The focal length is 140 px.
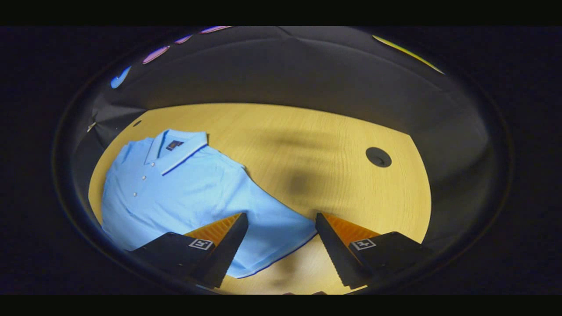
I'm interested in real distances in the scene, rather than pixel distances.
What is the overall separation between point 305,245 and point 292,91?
35.2 cm

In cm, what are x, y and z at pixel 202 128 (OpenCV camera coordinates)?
(-19.6, -9.2, 29.9)

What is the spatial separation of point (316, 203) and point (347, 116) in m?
0.288

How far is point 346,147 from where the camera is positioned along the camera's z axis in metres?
0.265

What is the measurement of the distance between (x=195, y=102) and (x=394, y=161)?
622 mm

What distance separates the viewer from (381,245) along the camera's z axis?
2.19 inches

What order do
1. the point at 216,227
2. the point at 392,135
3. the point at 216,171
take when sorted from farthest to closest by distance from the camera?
the point at 392,135, the point at 216,171, the point at 216,227

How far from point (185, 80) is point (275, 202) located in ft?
1.493

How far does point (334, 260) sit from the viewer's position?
8.0cm

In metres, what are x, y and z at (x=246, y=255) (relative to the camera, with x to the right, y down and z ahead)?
(-0.042, 0.129, 0.130)

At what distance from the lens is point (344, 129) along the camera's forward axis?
302 mm

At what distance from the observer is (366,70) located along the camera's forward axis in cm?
18.5

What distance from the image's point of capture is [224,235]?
9.0 cm

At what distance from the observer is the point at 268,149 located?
0.257 m

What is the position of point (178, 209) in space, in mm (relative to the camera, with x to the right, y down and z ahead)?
(-160, 84, 161)

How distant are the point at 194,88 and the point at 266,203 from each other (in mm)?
433

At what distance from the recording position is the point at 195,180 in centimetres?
20.0

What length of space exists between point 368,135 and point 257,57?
325mm

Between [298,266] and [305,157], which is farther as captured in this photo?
[305,157]

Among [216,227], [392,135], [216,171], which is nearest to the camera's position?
[216,227]

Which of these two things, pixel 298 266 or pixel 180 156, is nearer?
pixel 298 266

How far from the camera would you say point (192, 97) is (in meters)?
0.360

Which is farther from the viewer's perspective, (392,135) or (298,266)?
(392,135)
